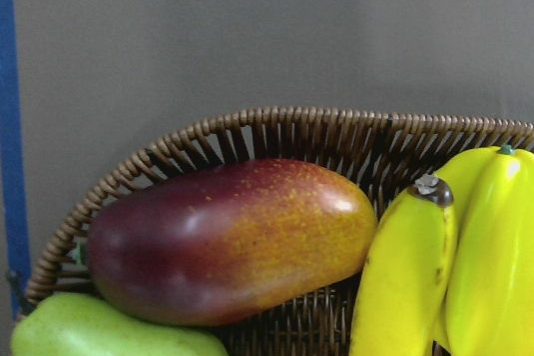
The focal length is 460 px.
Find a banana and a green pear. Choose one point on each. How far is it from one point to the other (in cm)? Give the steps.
Banana: pixel (411, 253), depth ≈ 17.5 cm
Green pear: pixel (83, 354), depth ≈ 16.5 cm
Difference across the image ≈ 12.5 cm
Depth difference = 17.5 - 16.5 = 1.0 cm
Total distance = sqrt(difference across the image^2 + depth difference^2) = sqrt(12.5^2 + 1.0^2) = 12.5 cm
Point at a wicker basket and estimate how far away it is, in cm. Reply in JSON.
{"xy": [291, 348], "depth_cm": 24.0}
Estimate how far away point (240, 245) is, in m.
0.169
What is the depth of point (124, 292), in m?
0.170
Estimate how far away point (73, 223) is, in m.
0.187
